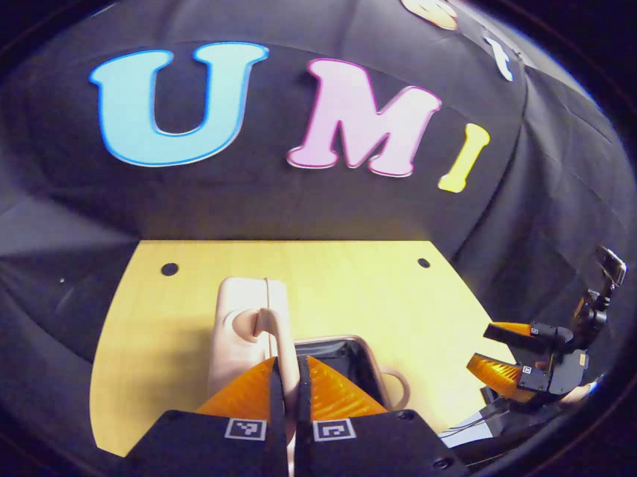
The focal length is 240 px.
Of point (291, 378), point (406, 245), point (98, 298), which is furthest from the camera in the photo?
point (406, 245)

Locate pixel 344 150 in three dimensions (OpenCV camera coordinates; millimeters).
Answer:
(65, -234, 522)

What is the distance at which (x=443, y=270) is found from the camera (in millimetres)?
815

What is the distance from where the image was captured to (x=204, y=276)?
59.1cm

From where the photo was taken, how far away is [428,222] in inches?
31.37

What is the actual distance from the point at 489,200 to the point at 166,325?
118.1cm

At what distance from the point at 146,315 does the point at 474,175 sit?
1080mm

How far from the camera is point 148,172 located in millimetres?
430

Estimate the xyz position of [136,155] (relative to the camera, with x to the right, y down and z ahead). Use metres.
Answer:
(-0.382, -0.212, 0.369)

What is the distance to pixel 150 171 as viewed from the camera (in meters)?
0.428

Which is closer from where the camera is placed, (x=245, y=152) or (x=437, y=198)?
(x=245, y=152)

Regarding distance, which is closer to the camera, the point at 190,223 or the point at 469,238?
the point at 190,223

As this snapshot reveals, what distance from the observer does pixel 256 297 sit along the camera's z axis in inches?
8.44

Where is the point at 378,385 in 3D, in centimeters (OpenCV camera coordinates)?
(12.0, 30.1, 34.7)

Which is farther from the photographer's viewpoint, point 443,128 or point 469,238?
point 469,238

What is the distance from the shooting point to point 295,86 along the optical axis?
0.378 m

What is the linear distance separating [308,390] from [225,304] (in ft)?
0.450

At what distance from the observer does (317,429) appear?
0.187 ft

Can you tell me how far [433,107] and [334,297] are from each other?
2.059 feet

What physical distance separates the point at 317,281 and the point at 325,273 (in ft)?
0.155

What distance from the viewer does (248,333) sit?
0.178m

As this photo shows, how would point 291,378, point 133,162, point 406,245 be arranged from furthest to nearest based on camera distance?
1. point 406,245
2. point 133,162
3. point 291,378

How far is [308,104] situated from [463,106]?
423mm
